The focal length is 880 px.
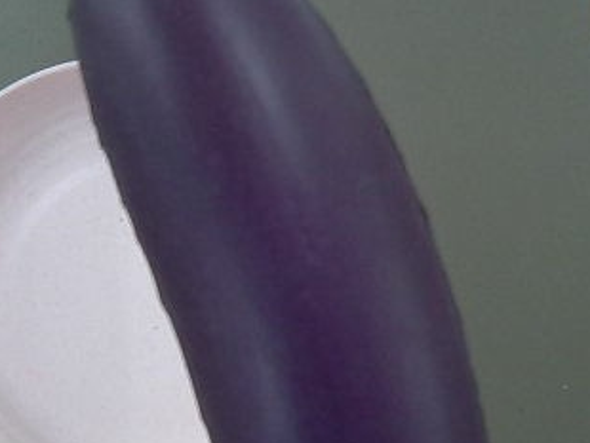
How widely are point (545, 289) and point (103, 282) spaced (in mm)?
190

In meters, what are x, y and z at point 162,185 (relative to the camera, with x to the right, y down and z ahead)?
(-0.015, -0.004, 0.101)

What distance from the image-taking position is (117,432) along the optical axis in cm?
38.6

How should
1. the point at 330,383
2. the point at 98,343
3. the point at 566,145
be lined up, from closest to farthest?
1. the point at 330,383
2. the point at 566,145
3. the point at 98,343

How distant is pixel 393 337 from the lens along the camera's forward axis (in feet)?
0.327

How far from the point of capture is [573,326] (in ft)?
1.164

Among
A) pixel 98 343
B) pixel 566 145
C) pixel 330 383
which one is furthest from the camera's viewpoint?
pixel 98 343

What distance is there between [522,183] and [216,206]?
0.934ft

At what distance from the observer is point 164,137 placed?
0.331ft

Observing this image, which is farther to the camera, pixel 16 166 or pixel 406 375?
pixel 16 166

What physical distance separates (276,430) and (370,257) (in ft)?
0.073

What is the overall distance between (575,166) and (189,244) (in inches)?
11.41

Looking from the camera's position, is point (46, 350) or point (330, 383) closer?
point (330, 383)

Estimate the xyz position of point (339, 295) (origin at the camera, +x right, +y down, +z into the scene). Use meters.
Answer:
(0.005, 0.008, 0.098)

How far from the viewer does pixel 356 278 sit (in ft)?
0.324

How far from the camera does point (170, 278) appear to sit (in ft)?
0.342

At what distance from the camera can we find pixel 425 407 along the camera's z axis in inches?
3.98

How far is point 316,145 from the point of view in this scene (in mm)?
101

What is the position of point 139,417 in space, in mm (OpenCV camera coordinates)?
(-68, 86, 385)

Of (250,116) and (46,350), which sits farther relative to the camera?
(46,350)

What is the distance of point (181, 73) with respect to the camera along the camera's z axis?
101 mm

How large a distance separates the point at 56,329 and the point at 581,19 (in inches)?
10.29

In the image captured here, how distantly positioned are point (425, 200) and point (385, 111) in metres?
0.042
